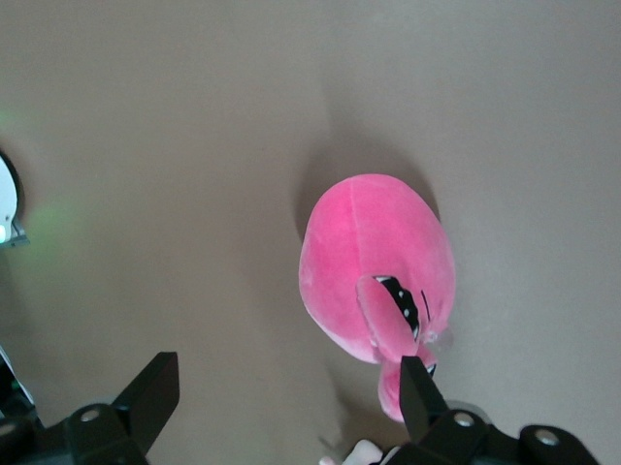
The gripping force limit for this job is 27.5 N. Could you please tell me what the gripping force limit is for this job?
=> 27.5 N
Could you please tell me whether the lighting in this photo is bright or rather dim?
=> Rather dim
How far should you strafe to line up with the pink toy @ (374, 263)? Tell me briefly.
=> My estimate is 5.7 centimeters right.
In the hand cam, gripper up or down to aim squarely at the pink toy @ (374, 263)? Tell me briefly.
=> Up, toward the pink toy @ (374, 263).
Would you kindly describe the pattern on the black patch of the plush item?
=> The black patch has small white dots on it.
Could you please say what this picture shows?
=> A pink plush toy lies on a plain greyish surface near the black jaws of a gripper, with a white object partly visible at the left edge.
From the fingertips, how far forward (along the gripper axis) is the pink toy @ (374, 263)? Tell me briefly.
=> 12.8 centimeters along the approach axis.
